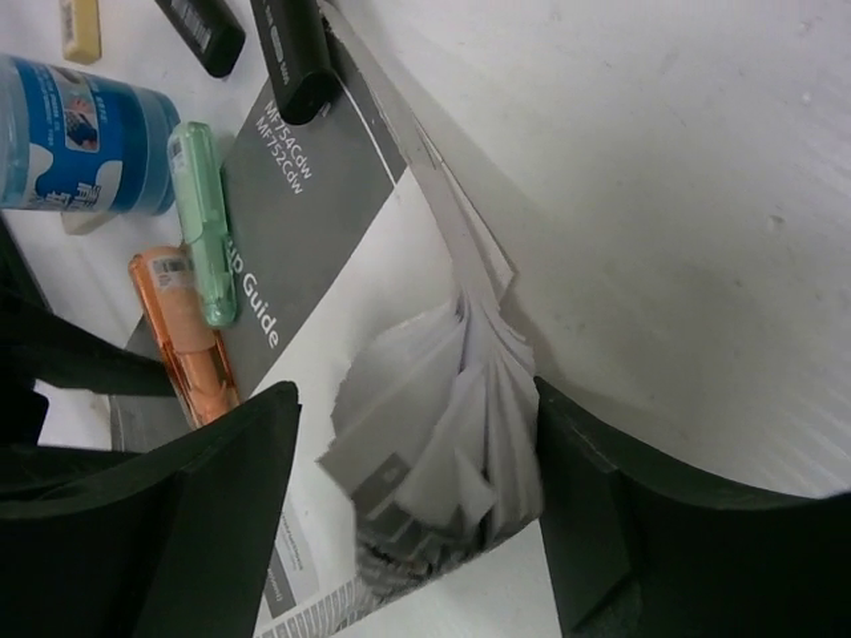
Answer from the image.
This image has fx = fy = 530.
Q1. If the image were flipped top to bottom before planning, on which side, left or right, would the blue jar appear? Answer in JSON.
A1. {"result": "left"}

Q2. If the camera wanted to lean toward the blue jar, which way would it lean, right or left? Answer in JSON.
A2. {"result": "left"}

